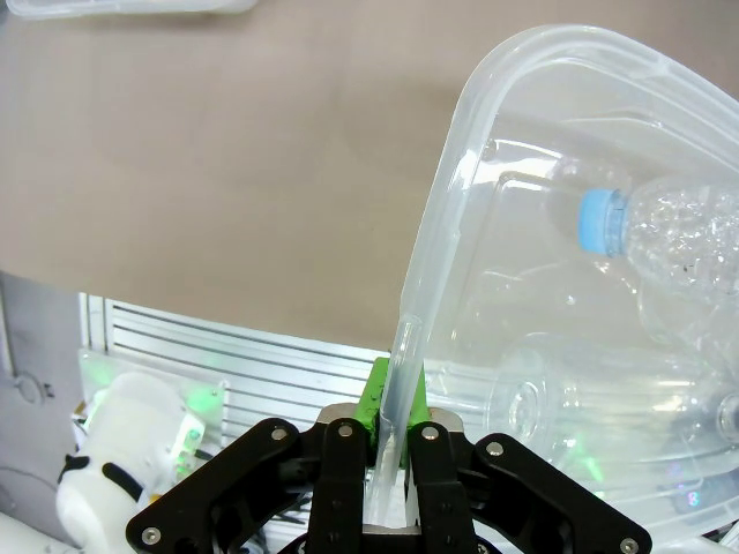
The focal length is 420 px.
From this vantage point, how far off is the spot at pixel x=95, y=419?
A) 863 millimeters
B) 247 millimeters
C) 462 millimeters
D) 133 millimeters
C)
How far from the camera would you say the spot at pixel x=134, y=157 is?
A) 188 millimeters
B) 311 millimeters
B)
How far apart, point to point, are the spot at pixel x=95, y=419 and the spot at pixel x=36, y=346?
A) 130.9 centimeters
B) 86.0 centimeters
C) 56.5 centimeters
A)
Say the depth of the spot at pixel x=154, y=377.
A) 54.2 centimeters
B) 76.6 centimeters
A)
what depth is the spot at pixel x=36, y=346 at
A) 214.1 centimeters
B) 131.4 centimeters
B)
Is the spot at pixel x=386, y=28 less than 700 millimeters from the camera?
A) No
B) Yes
B)
